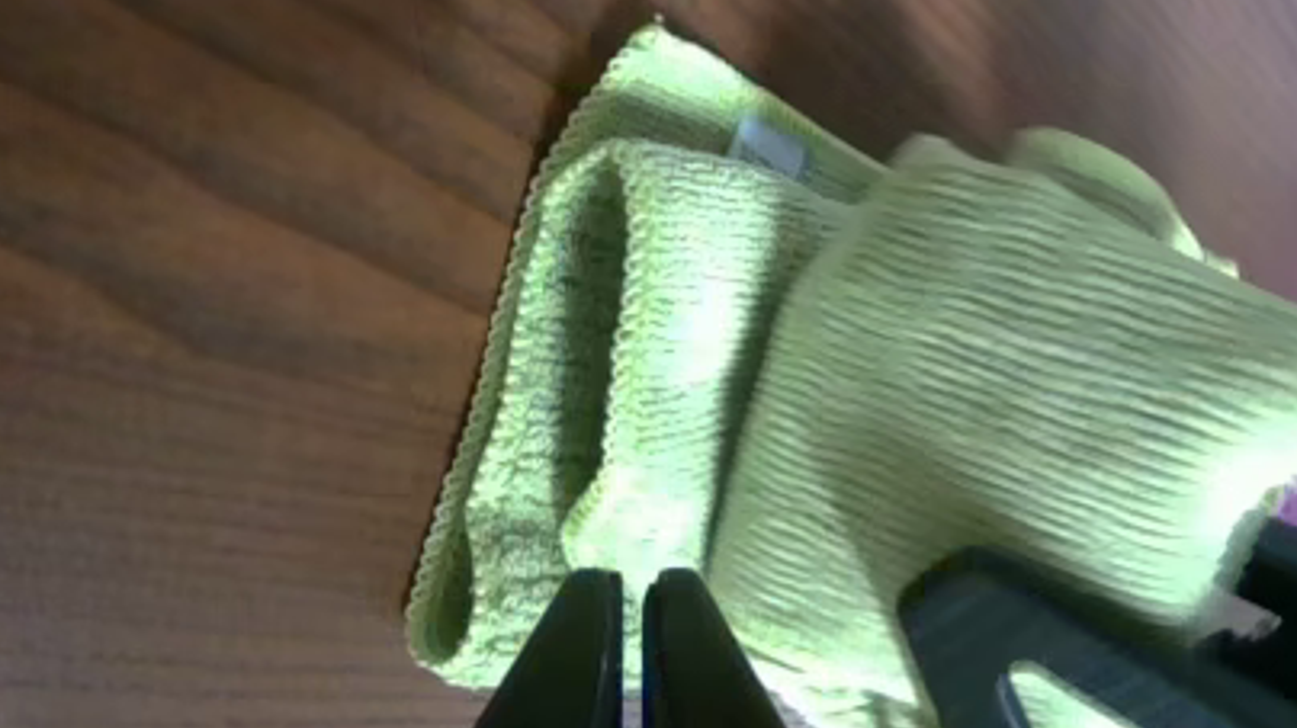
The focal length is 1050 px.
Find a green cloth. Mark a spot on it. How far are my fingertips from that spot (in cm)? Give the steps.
Where the fingertips would meet: at (612, 621), depth ~ 9.5 cm
Green cloth: at (849, 367), depth ~ 14.9 cm
Forward = object depth - fingertip depth = 14.9 - 9.5 = 5.4 cm
Right of the fingertips ~ 3.3 cm
Down from the fingertips ~ -1.7 cm
Distance = sqrt(forward**2 + right**2 + down**2) = sqrt(5.4**2 + 3.3**2 + (-1.7)**2) = 6.6 cm
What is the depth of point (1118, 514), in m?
0.127
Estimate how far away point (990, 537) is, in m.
0.135
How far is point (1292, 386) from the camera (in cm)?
12.2
